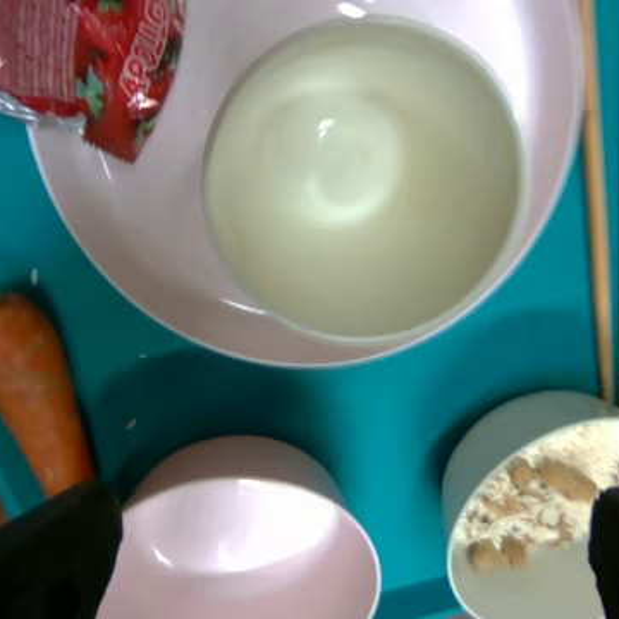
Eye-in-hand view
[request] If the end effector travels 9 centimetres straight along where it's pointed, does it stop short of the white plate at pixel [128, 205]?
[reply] yes
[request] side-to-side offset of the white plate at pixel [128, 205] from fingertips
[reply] left 8.2 centimetres
